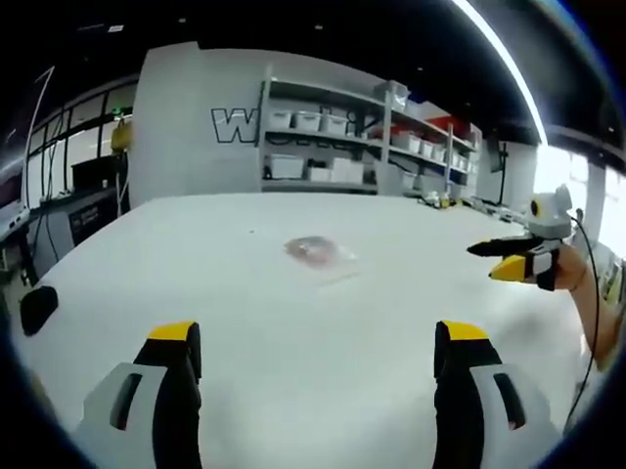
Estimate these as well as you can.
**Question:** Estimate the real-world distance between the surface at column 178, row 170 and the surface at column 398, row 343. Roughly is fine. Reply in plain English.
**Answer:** Measured in 3D, the distance from the surface at column 178, row 170 to the surface at column 398, row 343 is 242 centimeters.

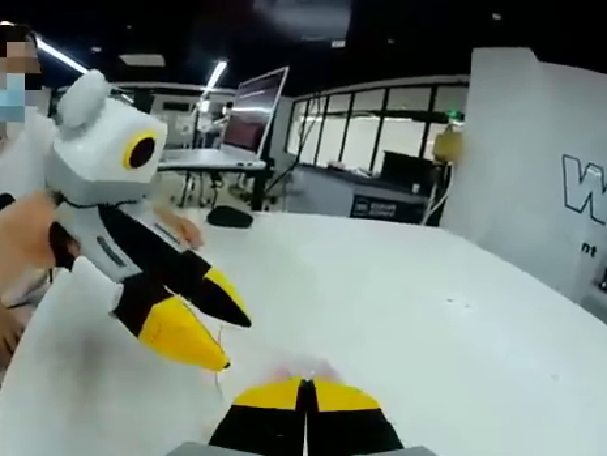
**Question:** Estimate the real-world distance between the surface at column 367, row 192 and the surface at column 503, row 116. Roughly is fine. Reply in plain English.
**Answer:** Measured in 3D, the distance from the surface at column 367, row 192 to the surface at column 503, row 116 is 152 centimeters.

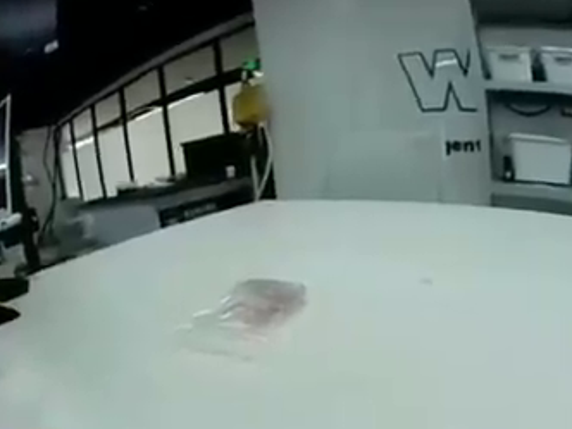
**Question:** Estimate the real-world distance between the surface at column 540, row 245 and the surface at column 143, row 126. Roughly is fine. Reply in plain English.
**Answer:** Measured in 3D, the distance from the surface at column 540, row 245 to the surface at column 143, row 126 is 485 centimeters.

